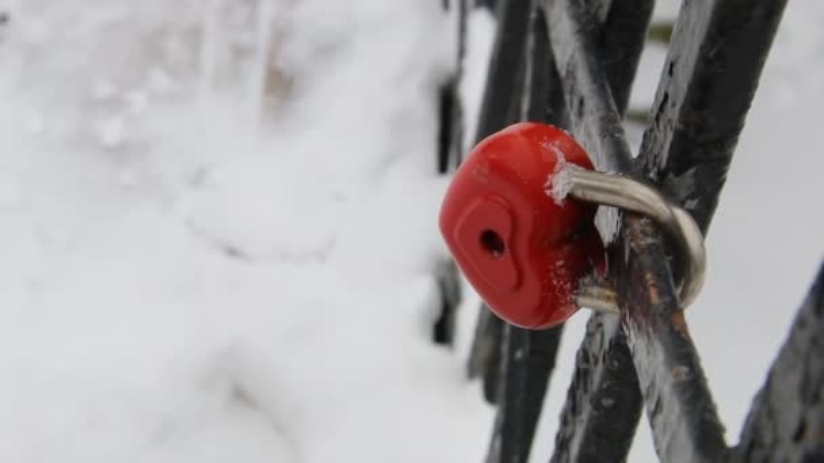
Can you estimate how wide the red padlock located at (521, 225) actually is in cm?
5.2 cm
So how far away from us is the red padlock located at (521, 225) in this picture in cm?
38.1 cm
